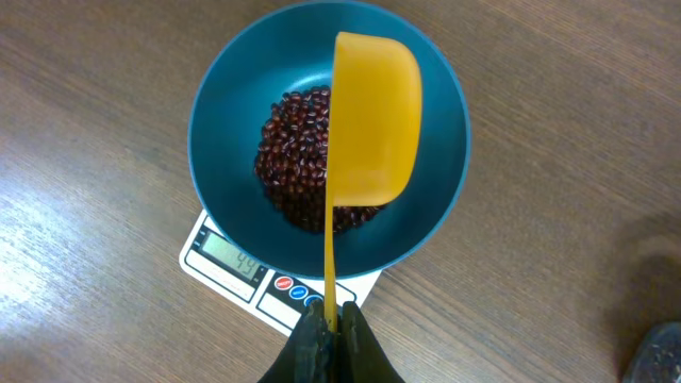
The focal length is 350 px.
The bowl at pixel (218,101) and the scale at pixel (230,256) differ in depth, and the closer of them is the bowl.
The yellow scoop at pixel (375,117) lies at roughly 11.4cm from the camera.
Point (471,263) sits 29.6cm from the camera.
The estimated distance from the yellow scoop at pixel (375,117) to the bowl at pixel (218,101) is 14.9cm.
By my estimate, point (516,250) is 29.5cm from the camera.
The scene depth at point (610,221) is 29.2cm.
Looking through the camera, point (362,283) is about 27.9cm away.
The distance from the scale at pixel (230,256) to point (362,283) is 11.3cm.
